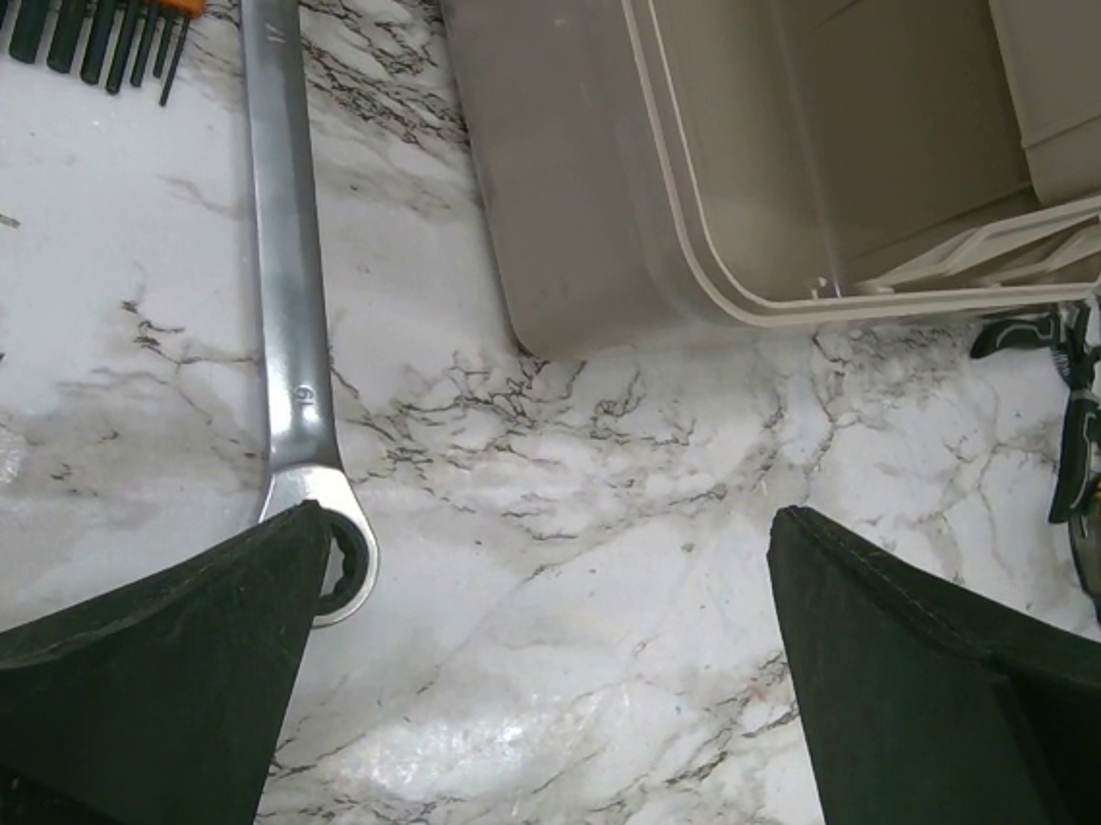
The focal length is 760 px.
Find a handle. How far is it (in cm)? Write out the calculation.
Location: (283, 184)
Opposite edges: (255, 216), (315, 212)
Span in pixels = √((315 - 255)² + (216 - 212)²) = 60 px
Actual span ≈ 1.7 cm
Distance from the camera = focal length × actual span / span in pixels = 760 × 1.7 / 60 = 21.5 cm
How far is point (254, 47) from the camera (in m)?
0.224
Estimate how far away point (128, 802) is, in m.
0.083
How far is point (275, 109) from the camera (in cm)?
22.5
